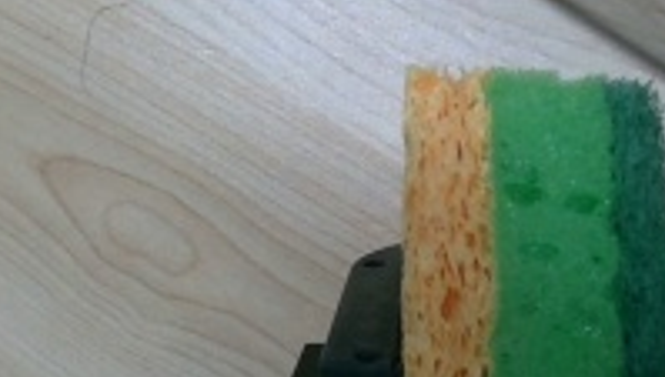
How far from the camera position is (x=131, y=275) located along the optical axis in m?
0.185

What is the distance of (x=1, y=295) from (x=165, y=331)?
0.138 ft

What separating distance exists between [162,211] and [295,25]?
5.5cm

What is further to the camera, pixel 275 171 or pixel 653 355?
pixel 275 171

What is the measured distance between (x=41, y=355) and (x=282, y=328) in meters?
0.060

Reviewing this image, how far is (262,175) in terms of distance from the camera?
179mm

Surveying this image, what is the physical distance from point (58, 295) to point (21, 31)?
6.5 centimetres

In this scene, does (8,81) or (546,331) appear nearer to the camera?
(546,331)

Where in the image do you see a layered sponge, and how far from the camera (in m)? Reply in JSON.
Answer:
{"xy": [546, 358], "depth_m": 0.066}

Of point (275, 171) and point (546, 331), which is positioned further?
point (275, 171)

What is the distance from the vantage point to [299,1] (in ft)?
0.592

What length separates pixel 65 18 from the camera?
193 millimetres

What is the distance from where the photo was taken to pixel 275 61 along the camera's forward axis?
0.181m

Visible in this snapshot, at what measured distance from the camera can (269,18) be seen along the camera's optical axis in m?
0.182

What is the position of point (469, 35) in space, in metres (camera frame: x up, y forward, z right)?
(0.036, 0.171, 0.032)

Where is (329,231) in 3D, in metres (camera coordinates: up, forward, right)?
(-0.010, 0.175, 0.000)

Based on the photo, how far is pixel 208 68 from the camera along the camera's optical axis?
0.604 feet

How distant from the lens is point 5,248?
0.630 ft
